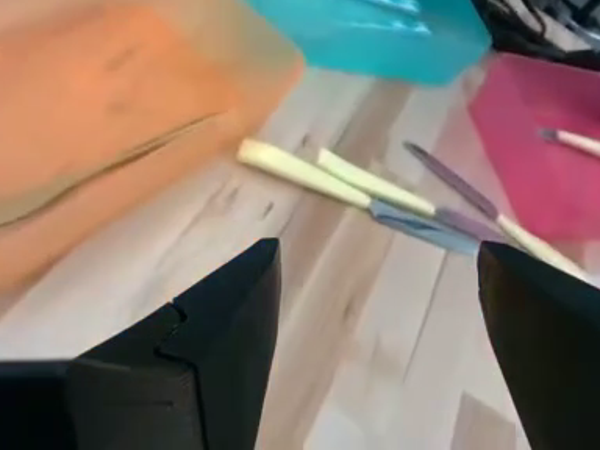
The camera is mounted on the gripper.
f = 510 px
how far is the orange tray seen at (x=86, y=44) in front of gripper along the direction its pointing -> around 29.8 centimeters
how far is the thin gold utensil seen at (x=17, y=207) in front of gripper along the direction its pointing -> around 17.3 centimeters
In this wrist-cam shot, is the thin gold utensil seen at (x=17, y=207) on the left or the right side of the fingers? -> left
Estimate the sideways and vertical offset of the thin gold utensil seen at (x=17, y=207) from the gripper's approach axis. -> left by 19.6 centimeters, down by 6.4 centimeters
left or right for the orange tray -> left
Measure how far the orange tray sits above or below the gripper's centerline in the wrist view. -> up by 1.7 centimeters
